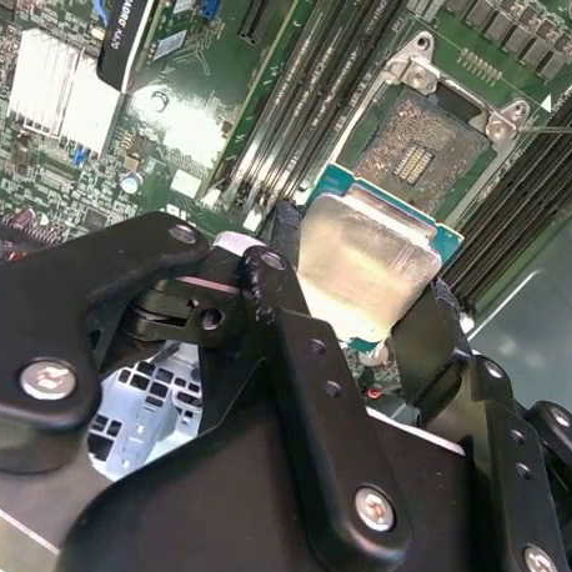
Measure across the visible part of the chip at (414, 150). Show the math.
Physical size ≈ 4.8 cm
Edges: (378, 128), (458, 178)
Size in the image = √((458 - 378)² + (178 - 128)²) = 94 px
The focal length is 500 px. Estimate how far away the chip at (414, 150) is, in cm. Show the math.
Depth = focal length · physical size / size in the image = 500 · 4.8 / 94 = 25.5 cm
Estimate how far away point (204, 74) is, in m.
0.23
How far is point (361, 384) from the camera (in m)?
0.32
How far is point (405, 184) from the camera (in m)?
0.25
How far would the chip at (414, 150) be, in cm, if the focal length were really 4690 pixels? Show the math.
Depth = focal length · physical size / size in the image = 4690 · 4.8 / 94 = 239.5 cm
